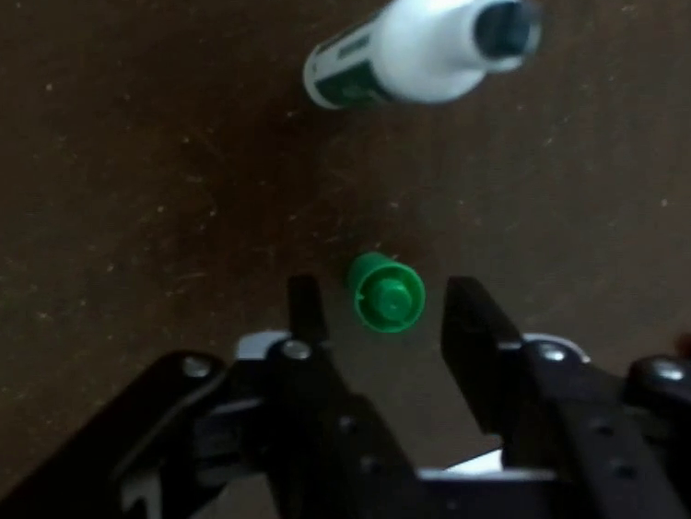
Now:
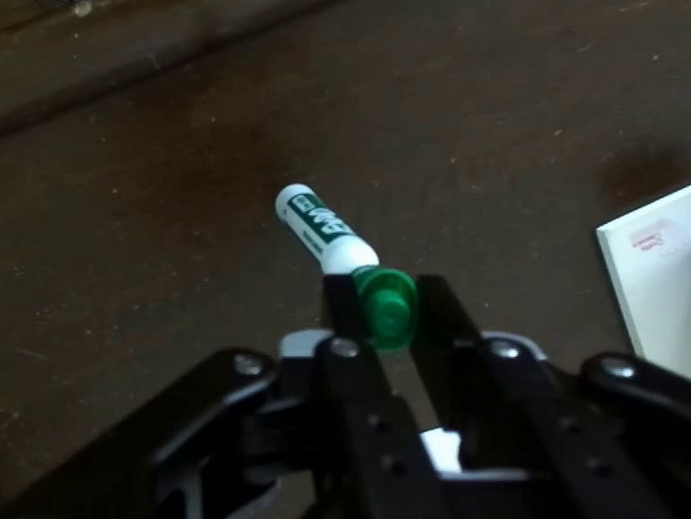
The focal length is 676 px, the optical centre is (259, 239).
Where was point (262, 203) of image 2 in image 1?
[282, 79]
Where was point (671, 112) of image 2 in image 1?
out of view
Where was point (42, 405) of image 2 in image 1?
out of view
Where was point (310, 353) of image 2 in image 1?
on the gripper
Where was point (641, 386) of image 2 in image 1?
on the gripper
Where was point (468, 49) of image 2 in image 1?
out of view
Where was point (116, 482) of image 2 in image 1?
on the gripper
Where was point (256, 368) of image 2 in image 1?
on the gripper
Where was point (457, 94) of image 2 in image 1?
out of view
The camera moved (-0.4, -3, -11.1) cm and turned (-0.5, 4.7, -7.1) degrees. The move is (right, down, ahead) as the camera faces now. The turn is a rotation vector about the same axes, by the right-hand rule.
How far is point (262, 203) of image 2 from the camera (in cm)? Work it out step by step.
Same point in image 1: (282, 79)
Lens distortion: small
Corrected for the turn = (282, 79) rotated by (0.5, -4.7, 7.1) degrees = (247, 74)
Parallax in y = 74 - 203 = -129 px
Pixels from centre = 74 - 239 = -165 px
Depth = (focal length * move down - pixels from centre * move ahead) / parallax = (676 * (-3) - (-165) * (-11.1)) / (-129) = (-2028 - 1831.5) / (-129) = -3859.5 / (-129) = 29.9 cm
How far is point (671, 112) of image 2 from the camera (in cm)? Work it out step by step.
Same point in image 1: out of view, so can't triangulate
Estimated depth ~ 30.7 cm
